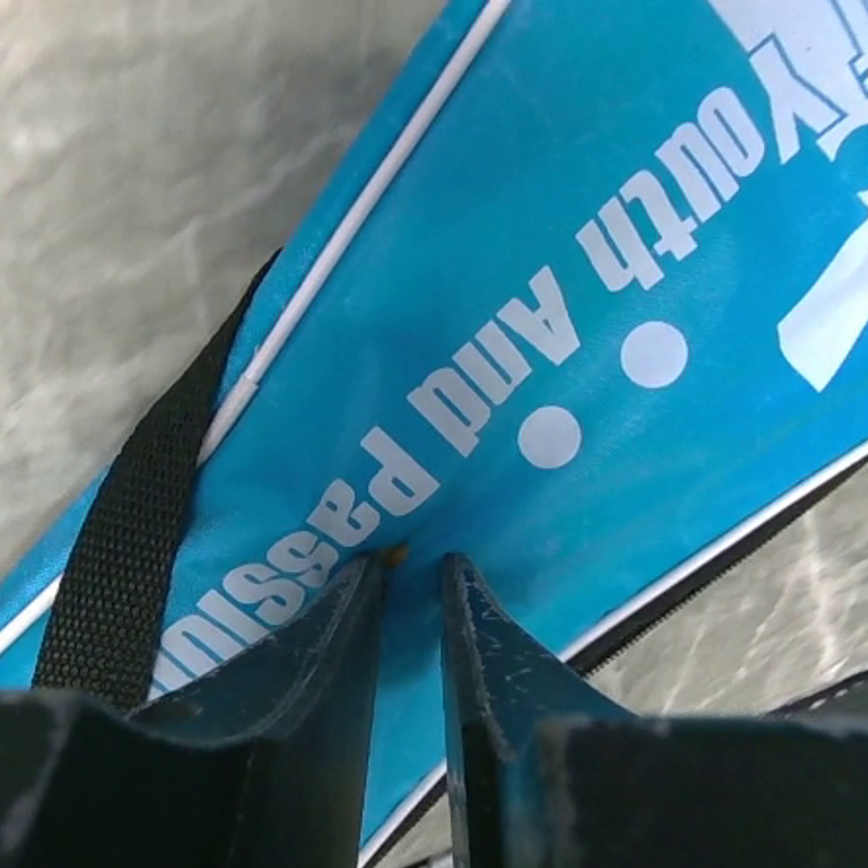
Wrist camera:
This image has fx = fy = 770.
> Determine if the bag located at x=645, y=259 is positioned left of the end effector.
No
> how far ahead of the gripper tips is the bag located at x=645, y=259 along its axis
Answer in mm. Number only.
42
